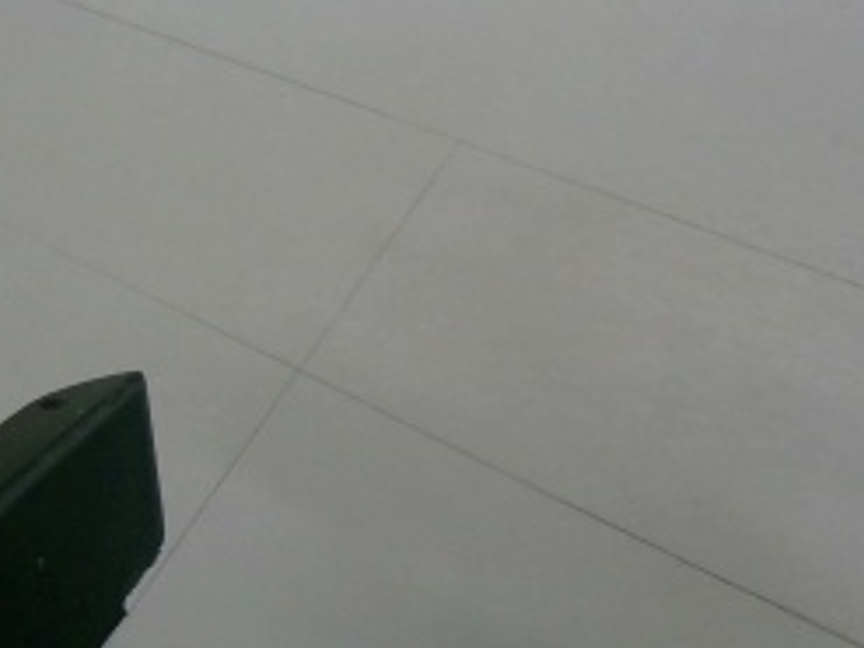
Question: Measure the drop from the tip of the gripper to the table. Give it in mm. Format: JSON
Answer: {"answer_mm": 84}

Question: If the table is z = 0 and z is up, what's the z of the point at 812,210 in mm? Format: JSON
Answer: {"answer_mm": 0}

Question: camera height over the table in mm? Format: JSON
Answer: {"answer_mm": 187}

